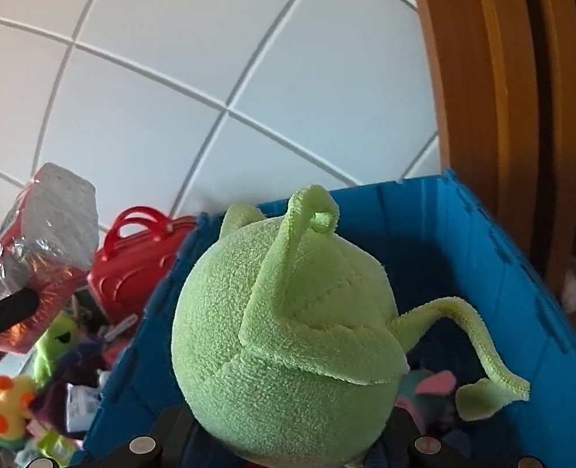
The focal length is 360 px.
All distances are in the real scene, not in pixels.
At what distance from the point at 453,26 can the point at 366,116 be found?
11.56 inches

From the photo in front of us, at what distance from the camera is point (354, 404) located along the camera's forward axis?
7.3cm

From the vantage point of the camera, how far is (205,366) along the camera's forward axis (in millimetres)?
73

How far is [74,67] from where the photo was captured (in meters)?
0.681

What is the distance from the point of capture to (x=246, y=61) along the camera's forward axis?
712 millimetres

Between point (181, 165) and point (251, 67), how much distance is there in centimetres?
27.8

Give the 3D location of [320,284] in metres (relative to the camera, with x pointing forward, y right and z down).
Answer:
(0.078, 0.007, 0.011)

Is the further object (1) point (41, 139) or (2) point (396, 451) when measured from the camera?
(1) point (41, 139)

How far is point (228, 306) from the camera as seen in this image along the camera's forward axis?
0.075 metres

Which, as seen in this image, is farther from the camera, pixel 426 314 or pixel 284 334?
pixel 426 314

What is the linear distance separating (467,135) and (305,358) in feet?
2.474

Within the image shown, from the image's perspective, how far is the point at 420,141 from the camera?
79.7cm

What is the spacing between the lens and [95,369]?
0.611m

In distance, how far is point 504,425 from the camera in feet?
0.946

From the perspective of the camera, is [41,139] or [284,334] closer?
[284,334]

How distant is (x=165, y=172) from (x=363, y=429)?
82.8cm

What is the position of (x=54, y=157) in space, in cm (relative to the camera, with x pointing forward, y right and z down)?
(77.5, -60.3, -21.9)
